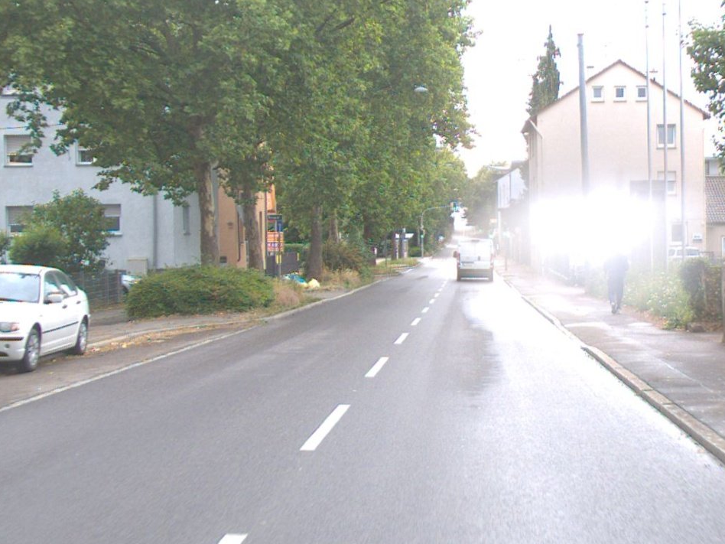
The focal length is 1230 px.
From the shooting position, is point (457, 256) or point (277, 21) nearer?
point (277, 21)

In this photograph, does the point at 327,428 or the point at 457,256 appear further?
the point at 457,256

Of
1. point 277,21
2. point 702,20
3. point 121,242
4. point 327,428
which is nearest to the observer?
point 327,428

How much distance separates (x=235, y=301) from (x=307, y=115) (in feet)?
29.6

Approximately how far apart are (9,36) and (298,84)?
33.5 feet

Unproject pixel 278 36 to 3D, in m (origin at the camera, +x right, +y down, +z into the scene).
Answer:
(-1.81, -4.88, 27.17)

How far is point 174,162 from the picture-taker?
114 ft

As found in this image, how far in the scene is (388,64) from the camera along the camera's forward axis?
164 feet

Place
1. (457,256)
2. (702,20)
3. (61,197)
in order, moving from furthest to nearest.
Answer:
(457,256), (61,197), (702,20)

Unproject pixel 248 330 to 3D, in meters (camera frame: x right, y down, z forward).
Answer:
(-2.28, 1.13, 25.37)

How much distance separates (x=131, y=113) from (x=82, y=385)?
64.3 feet

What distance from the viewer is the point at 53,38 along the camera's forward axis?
26.2 meters

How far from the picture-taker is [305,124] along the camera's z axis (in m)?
35.5

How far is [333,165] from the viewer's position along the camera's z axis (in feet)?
157

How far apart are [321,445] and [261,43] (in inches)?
697

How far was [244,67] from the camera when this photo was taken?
91.4 feet

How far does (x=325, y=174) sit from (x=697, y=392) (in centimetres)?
3591

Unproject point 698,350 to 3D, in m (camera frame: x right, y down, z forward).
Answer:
(5.17, 1.16, 18.64)

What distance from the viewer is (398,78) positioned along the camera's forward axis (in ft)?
176

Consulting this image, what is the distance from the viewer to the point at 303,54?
30.6m

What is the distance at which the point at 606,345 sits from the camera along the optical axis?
20.0 meters

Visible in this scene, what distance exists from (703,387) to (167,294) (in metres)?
18.3

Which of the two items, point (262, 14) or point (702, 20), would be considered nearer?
point (702, 20)
